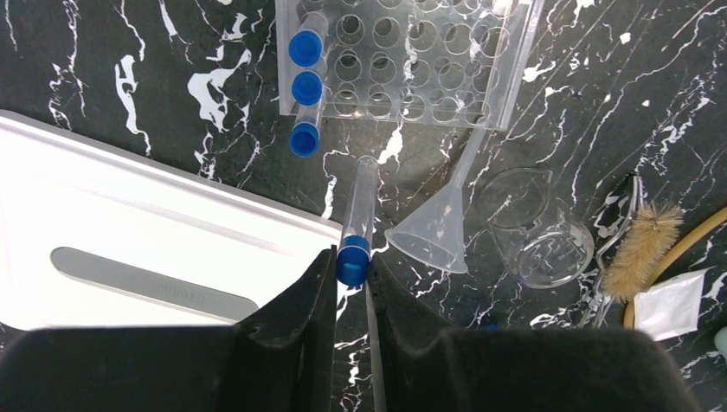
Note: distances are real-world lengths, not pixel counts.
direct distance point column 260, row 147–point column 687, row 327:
17 in
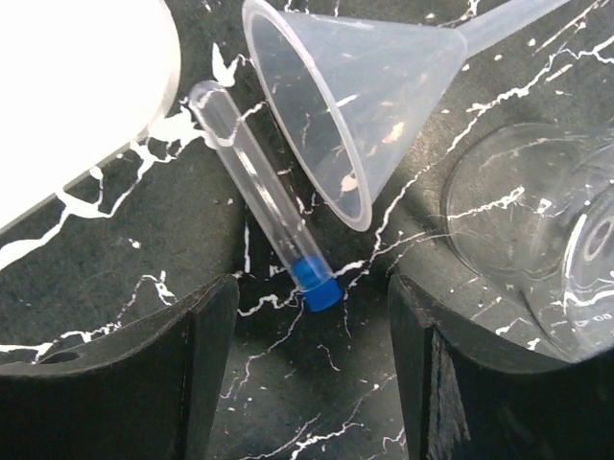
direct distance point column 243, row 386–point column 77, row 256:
3 in
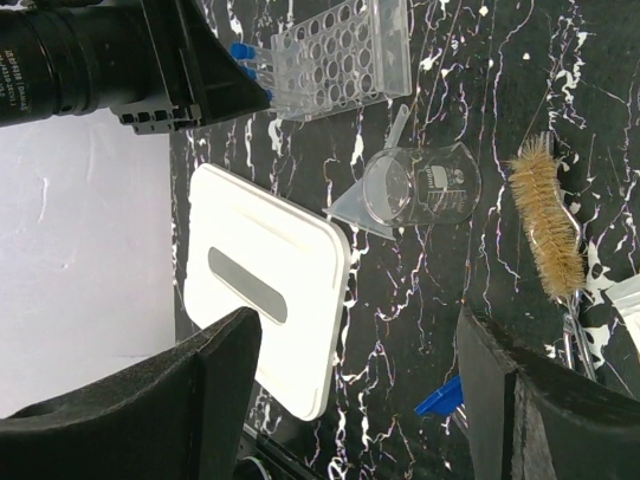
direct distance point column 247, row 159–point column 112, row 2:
11 in
